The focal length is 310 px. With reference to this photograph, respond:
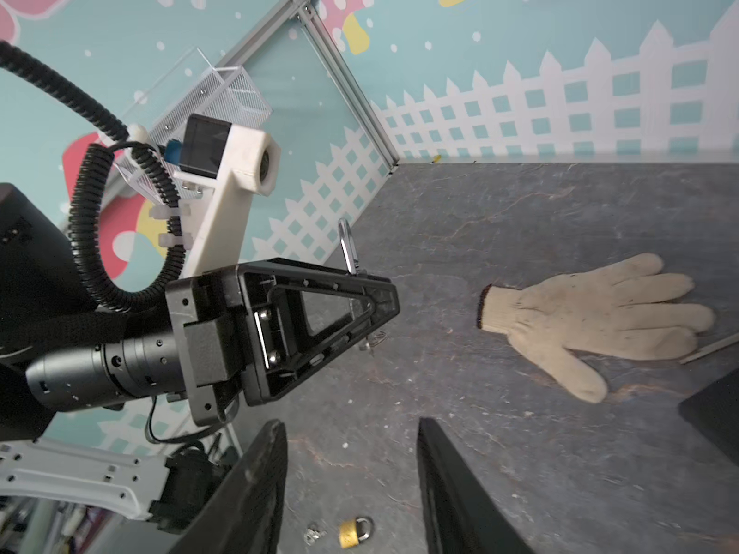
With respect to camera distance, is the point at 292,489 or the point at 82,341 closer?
the point at 82,341

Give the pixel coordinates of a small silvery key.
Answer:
(372,338)

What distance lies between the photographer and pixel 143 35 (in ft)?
1.68

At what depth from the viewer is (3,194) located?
13.0cm

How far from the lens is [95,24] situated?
0.47 metres

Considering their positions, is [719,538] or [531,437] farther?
[531,437]

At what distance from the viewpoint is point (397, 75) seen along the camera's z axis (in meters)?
0.67

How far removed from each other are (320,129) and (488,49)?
404mm

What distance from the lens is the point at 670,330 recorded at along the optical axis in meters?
0.32

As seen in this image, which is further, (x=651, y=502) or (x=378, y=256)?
(x=378, y=256)

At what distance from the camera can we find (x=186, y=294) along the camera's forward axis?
0.14 metres

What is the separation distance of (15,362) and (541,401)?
43.8 centimetres

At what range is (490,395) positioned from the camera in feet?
1.31

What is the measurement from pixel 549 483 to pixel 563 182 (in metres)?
0.41

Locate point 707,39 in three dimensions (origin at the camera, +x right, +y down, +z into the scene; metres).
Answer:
(0.376, -0.248, 0.359)

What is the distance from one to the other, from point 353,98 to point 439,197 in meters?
0.34

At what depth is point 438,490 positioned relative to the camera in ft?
0.26

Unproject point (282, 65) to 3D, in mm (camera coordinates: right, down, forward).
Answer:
(-195, -443, 666)
